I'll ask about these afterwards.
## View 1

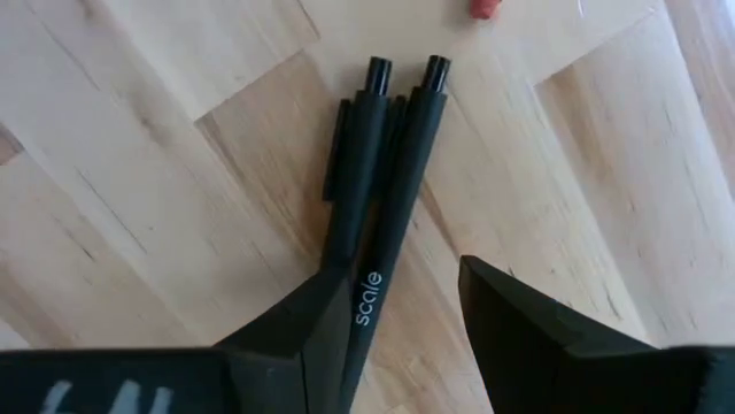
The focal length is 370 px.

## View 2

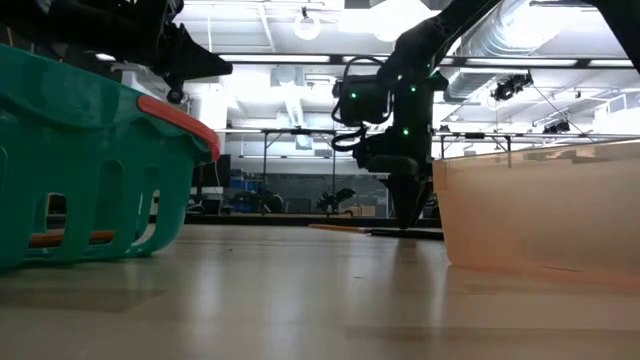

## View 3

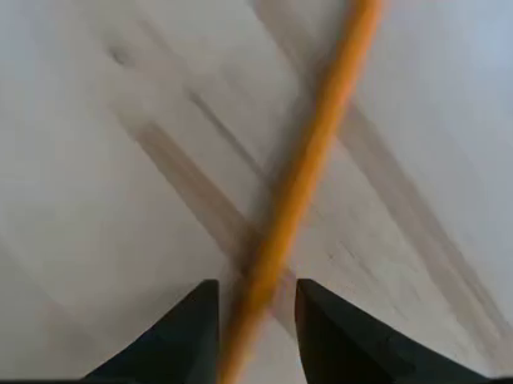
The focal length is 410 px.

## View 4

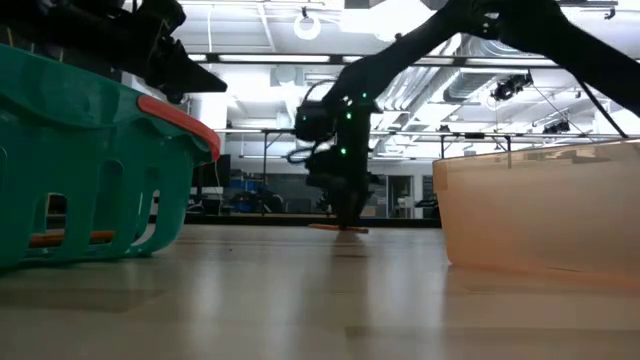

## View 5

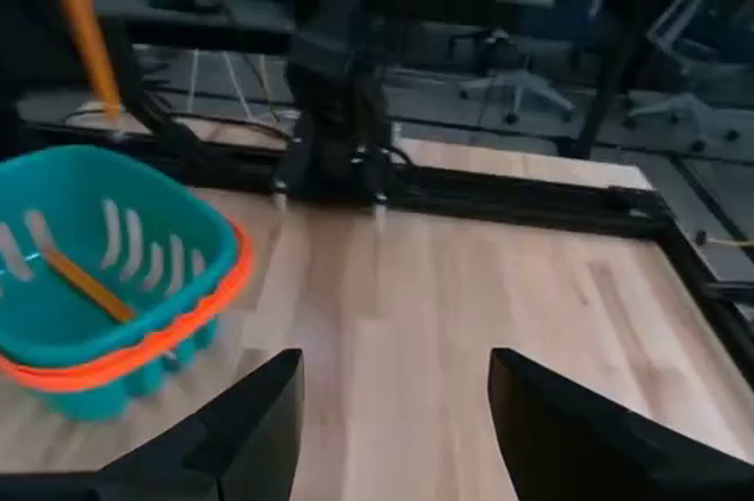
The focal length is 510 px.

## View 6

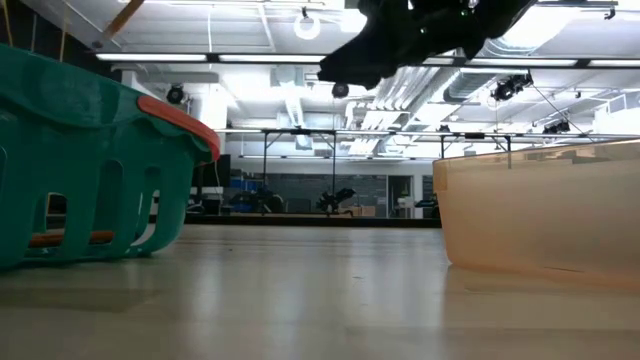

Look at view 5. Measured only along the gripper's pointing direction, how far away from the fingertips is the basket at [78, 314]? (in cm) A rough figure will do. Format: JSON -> {"value_cm": 26}
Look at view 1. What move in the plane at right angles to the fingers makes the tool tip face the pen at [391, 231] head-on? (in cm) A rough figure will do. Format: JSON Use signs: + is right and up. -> {"right_cm": -1, "up_cm": 1}
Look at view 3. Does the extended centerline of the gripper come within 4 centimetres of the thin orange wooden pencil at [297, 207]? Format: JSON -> {"value": true}
